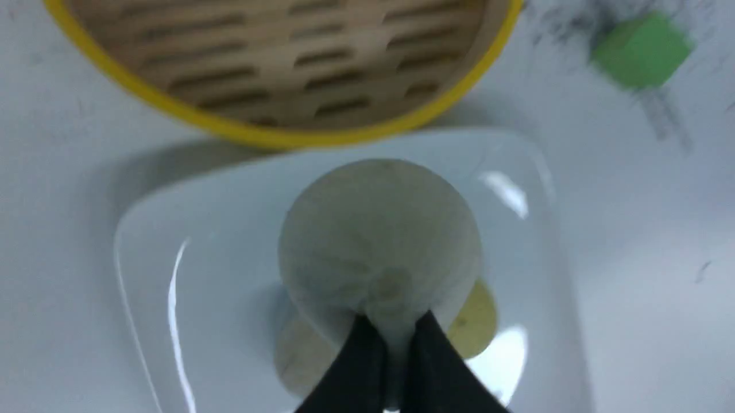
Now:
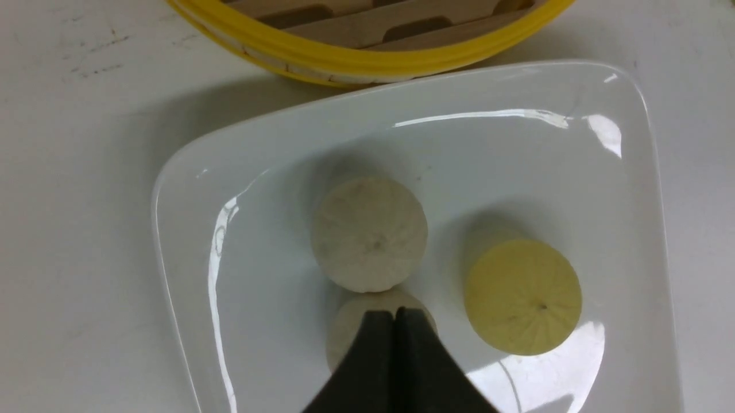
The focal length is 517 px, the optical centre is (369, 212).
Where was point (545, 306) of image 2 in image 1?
[461, 324]
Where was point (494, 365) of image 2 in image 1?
hidden
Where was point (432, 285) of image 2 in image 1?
hidden
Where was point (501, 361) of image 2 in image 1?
hidden
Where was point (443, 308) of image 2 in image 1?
hidden
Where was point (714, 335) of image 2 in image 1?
[619, 342]
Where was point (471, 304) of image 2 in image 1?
hidden
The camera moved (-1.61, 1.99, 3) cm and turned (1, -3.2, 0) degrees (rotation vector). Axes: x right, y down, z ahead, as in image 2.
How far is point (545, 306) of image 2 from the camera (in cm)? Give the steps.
Same point in image 1: (461, 324)
Lens distortion: small
Corrected for the turn = (461, 324) rotated by (-1, 3.2, 0) degrees = (492, 335)
Disparity in x = 492 − 545 = -53 px
Pixels from centre = 492 − 369 = 123 px
Depth = (focal length × move right − pixels from centre × move ahead) / disparity = (517 × (-1.61) − 123 × 3) / (-53) = (-832.37 − 369) / (-53) = -1201.37 / (-53) = 22.7 cm
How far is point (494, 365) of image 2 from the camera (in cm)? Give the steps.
Same point in image 1: hidden, so can't triangulate
Depth ≈ 27.2 cm
